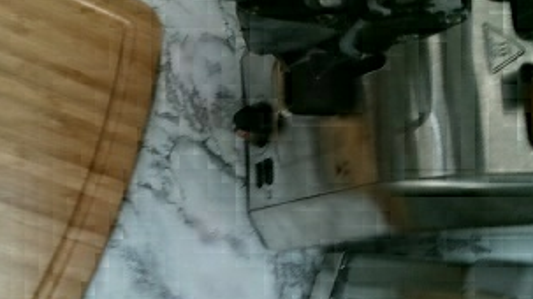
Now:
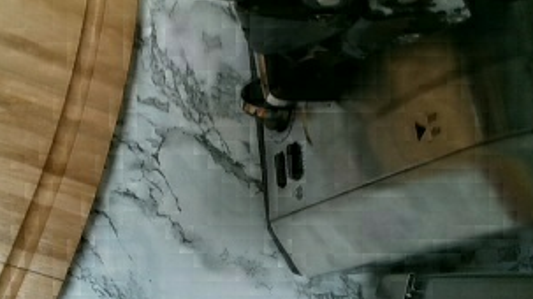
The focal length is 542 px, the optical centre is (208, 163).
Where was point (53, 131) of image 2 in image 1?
[96, 140]
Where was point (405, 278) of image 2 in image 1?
[340, 256]
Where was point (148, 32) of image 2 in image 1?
[165, 60]
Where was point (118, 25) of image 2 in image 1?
[144, 59]
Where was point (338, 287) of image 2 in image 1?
[298, 258]
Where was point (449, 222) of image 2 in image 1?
[356, 227]
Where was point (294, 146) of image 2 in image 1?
[268, 161]
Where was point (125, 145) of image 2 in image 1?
[146, 149]
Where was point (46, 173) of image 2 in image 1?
[91, 172]
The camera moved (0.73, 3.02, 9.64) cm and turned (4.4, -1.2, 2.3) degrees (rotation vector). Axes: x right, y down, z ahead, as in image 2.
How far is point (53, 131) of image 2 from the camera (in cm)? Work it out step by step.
Same point in image 1: (96, 140)
Lens distortion: small
Corrected for the turn = (96, 140) rotated by (-4.4, 1.2, -2.3) degrees = (108, 186)
Shift in x = 108 - 53 = 55 px
Pixels from centre = 108 - 208 = -100 px
Depth = (focal length * move right - pixels from centre * move ahead) / shift = (542 * 0.73 - (-100) * 9.64) / 55 = (395.66 - (-964)) / 55 = 1359.66 / 55 = 24.7 cm
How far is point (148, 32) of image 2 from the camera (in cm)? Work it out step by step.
Same point in image 1: (165, 60)
Lens distortion: small
Corrected for the turn = (165, 60) rotated by (-4.4, 1.2, -2.3) degrees = (174, 104)
Shift in y = 104 - 32 = 72 px
Pixels from centre = 104 - 163 = -59 px
Depth = (focal length * move down - pixels from centre * move ahead) / shift = (542 * 3.02 - (-59) * 9.64) / 72 = (1636.84 - (-568.76)) / 72 = 2205.6 / 72 = 30.6 cm
